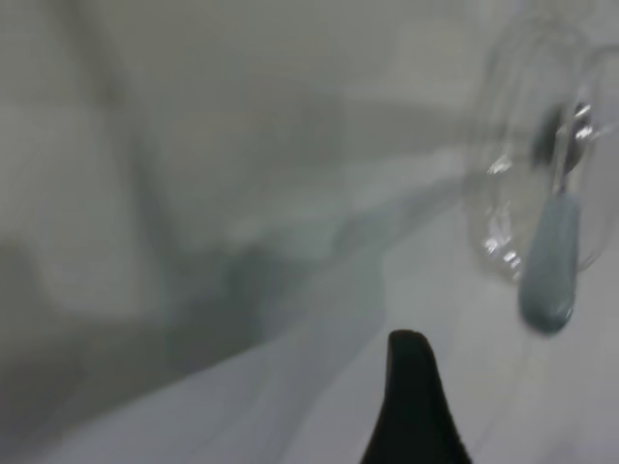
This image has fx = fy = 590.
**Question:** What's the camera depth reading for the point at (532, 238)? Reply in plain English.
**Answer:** Its depth is about 0.243 m.

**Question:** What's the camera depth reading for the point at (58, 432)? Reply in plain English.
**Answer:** Its depth is about 0.106 m.

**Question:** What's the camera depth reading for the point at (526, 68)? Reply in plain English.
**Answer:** Its depth is about 0.212 m.

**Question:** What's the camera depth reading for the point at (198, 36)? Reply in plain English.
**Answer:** Its depth is about 0.110 m.

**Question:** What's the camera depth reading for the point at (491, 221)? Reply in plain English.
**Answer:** Its depth is about 0.213 m.

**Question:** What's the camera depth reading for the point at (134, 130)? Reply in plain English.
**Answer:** Its depth is about 0.104 m.

